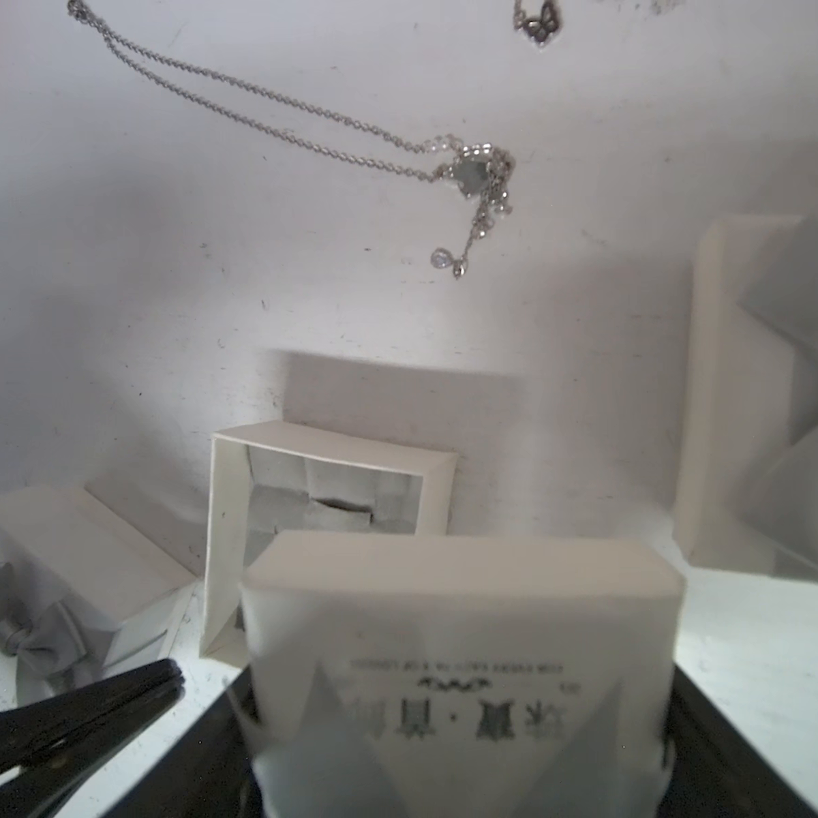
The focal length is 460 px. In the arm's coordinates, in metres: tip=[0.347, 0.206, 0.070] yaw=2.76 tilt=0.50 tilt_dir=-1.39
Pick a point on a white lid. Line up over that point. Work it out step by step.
White lid: at (461, 588)
Where the gripper would land: (465, 666)
Offset right in the picture ≈ 0.005 m
Offset up in the picture ≈ 0.023 m
Picture right, in the arm's axes = (cos(yaw), sin(yaw)) = (cos(2.76), sin(2.76)) = (-0.928, 0.372)
Picture up, in the arm's axes = (-sin(yaw), cos(yaw)) = (-0.372, -0.928)
Move = offset right × picture right + offset up × picture up = 0.005 × (-0.928, 0.372) + 0.023 × (-0.372, -0.928) = (-0.013, -0.019) m
New position = tip + move = (0.347, 0.206) + (-0.013, -0.019) = (0.334, 0.187) m
Distance to move = √((-0.013)² + (-0.019)²) = 0.023 m
Lined up before moving (within 0.02 m)? 0.023 ≥ 0.02, so no
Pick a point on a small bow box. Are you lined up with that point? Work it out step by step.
Small bow box: at (53, 566)
Where the gripper would land: (465, 666)
Offset right in the picture ≈ -0.157 m
Offset up in the picture ≈ -0.007 m (as if seen from straight overhead; perspective puts the point's pixel above the landing spot)
Picture right, in the arm's axes = (cos(yaw), sin(yaw)) = (cos(2.76), sin(2.76)) = (-0.928, 0.372)
Picture up, in the arm's axes = (-sin(yaw), cos(yaw)) = (-0.372, -0.928)
Move = offset right × picture right + offset up × picture up = -0.157 × (-0.928, 0.372) + (-0.007) × (-0.372, -0.928) = (0.148, -0.052) m
New position = tip + move = (0.347, 0.206) + (0.148, -0.052) = (0.495, 0.154) m
Distance to move = √(0.148² + (-0.052)²) = 0.157 m
Lined up (within 0.02 m)? 0.157 ≥ 0.02, so no
